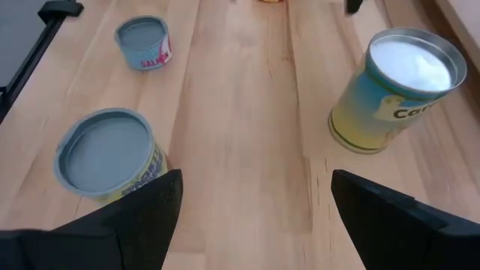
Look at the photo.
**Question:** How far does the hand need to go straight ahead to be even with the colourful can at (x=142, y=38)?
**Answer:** 22.5 cm

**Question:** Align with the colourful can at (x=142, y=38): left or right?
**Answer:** left

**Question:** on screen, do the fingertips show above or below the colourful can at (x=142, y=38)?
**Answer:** below

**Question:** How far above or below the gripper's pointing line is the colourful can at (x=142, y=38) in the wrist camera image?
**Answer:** up: 6.4 cm

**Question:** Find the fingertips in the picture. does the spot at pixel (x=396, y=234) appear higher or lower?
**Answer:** lower

